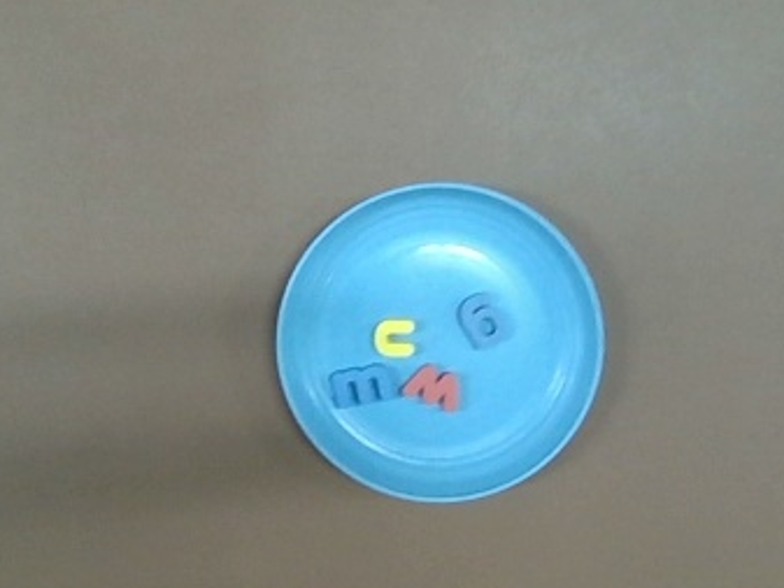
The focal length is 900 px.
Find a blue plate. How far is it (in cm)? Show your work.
Location: (443, 335)
Edge pixels: (278, 342), (603, 342)
Apparent span = 603 - 278 = 325 px
Real span ~ 19.7 cm
Depth = focal length * real span / apparent span = 900 * 19.7 / 325 = 54.6 cm
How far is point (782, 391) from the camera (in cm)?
56.6
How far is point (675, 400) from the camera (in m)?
0.569
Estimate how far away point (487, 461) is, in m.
0.568
